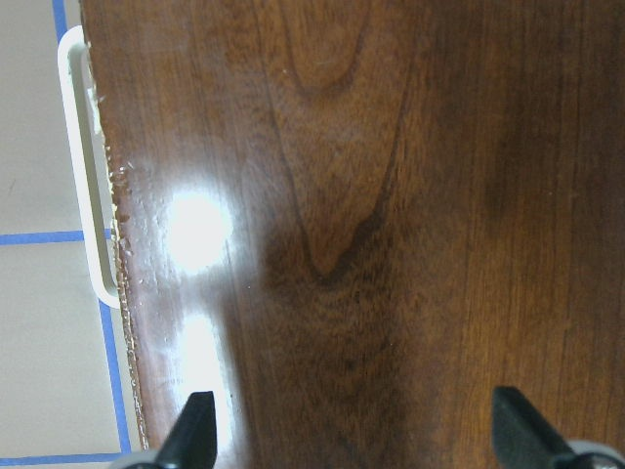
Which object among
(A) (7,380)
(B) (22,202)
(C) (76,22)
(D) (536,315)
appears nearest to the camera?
(D) (536,315)

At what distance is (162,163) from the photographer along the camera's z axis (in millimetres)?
213

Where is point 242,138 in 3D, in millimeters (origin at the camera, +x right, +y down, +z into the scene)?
(-34, -46, 212)

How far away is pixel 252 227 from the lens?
0.720 feet

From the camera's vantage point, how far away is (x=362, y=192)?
0.713 ft

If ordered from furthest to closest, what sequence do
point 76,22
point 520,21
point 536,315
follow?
point 76,22 > point 536,315 > point 520,21

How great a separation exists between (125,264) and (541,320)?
210mm

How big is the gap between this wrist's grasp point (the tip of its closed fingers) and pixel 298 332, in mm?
73

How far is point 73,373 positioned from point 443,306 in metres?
0.402

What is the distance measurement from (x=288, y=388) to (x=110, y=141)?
0.491 feet

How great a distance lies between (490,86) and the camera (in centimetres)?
20.8

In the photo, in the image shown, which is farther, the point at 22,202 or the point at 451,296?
the point at 22,202

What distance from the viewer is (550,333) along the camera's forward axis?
23.2 centimetres

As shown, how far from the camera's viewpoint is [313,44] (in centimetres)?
20.5

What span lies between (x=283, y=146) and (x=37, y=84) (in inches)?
12.67

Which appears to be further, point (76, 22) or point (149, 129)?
point (76, 22)

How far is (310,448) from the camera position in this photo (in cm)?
24.2

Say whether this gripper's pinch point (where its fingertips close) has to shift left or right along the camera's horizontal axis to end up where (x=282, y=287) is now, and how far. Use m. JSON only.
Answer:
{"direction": "left", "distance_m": 0.029}

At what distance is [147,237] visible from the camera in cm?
21.9

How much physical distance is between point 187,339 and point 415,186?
136mm

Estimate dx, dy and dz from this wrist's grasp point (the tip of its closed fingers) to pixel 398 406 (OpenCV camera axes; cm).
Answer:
(3.2, 3.2, 7.8)

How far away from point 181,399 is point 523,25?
24.4 centimetres

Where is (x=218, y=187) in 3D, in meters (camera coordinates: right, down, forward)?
(-0.046, -0.023, 0.216)

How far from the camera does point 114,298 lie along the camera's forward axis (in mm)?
283

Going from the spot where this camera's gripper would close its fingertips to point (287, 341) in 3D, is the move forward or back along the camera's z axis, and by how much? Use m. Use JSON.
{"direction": "forward", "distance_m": 0.070}

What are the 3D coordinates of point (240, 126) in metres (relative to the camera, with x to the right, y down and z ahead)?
(-0.035, -0.051, 0.211)
